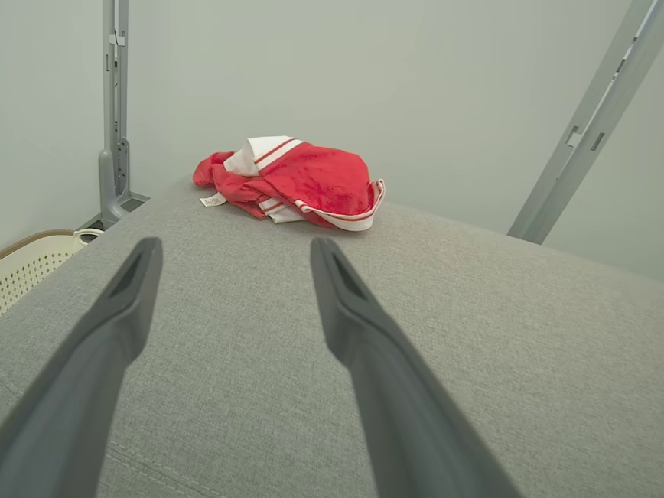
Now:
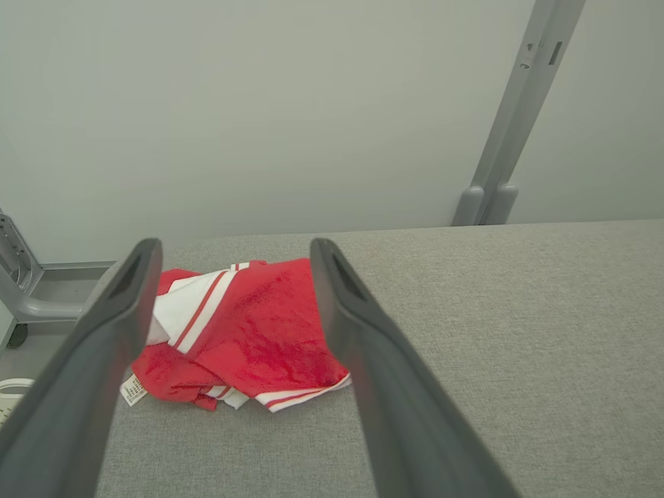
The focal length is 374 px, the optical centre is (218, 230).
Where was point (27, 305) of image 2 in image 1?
[114, 208]
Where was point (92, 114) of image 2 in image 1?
[225, 82]
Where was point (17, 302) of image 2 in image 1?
[109, 202]
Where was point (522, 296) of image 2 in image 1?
[504, 250]
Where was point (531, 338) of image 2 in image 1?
[498, 263]
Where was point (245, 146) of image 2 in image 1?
[327, 142]
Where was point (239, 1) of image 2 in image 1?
[360, 31]
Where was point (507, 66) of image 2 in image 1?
[555, 139]
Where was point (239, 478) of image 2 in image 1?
[267, 245]
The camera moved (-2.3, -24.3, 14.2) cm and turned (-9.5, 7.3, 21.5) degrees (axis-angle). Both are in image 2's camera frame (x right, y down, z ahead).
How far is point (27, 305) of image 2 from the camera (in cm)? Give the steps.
Match in image 1: (114, 208)
Lens distortion: small
Without the rotation = (114, 208) rotated by (9.5, -7.3, -21.5) degrees = (47, 195)
Disparity in y = 195 - 305 = -110 px
Pixels from centre = 195 - 230 = -35 px
Depth = (focal length * move down - pixels from centre * move ahead) / disparity = (374 * (-24.3) - (-35) * 14.2) / (-110) = (-9088.2 - (-497)) / (-110) = -8591.2 / (-110) = 78.1 cm
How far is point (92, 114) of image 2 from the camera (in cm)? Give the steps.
Match in image 1: (225, 82)
Lens distortion: small
Without the rotation = (225, 82) rotated by (9.5, -7.3, -21.5) degrees = (104, 21)
Disparity in y = 21 - 114 = -93 px
Pixels from centre = 21 - 230 = -209 px
Depth = (focal length * move down - pixels from centre * move ahead) / disparity = (374 * (-24.3) - (-209) * 14.2) / (-93) = (-9088.2 - (-2967.8)) / (-93) = -6120.4 / (-93) = 65.8 cm
